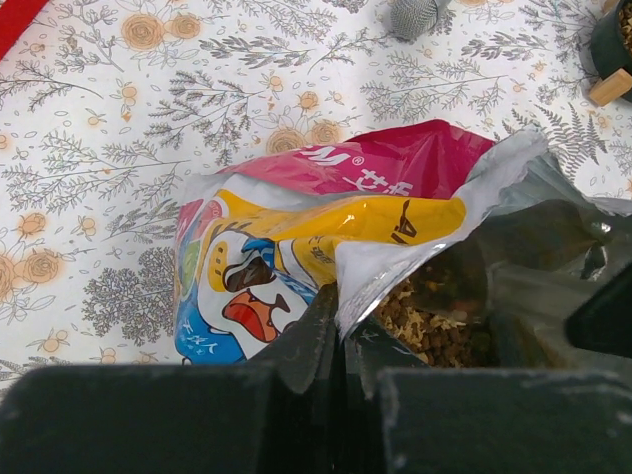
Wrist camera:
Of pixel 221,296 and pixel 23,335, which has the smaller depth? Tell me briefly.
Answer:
Looks like pixel 221,296.
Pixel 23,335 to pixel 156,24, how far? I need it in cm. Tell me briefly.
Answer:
~31.2 cm
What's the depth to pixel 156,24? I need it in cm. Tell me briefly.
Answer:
Approximately 43.7 cm.
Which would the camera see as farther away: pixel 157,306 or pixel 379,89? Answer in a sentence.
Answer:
Pixel 379,89 sits farther back.
